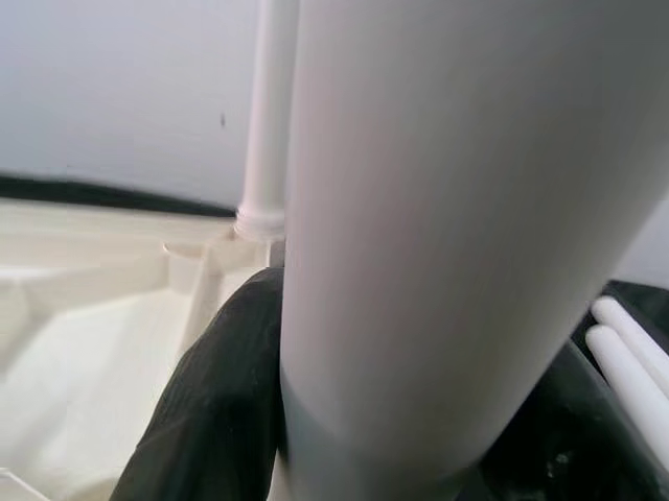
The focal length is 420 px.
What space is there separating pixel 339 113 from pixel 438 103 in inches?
0.50

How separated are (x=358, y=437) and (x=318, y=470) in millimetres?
11

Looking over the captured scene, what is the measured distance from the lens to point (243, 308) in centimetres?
6.5

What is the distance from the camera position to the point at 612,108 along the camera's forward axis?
0.045 metres

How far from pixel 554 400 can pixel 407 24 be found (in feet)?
0.171

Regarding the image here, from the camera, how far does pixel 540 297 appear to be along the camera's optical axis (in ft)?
0.188

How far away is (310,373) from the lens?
0.058 metres

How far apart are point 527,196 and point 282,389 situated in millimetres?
43

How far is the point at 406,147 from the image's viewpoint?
51mm

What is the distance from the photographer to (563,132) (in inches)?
1.83

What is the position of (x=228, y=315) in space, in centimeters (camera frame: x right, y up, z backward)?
(-1.6, -1.1, -6.5)

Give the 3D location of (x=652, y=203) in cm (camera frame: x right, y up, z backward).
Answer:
(4.1, 0.6, -5.4)

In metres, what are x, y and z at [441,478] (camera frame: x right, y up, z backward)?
(0.015, -0.033, -0.060)

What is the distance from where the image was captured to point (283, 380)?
0.063 m

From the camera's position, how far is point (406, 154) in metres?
0.051

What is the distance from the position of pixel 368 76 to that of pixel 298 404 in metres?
0.045

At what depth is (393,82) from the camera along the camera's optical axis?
49 mm
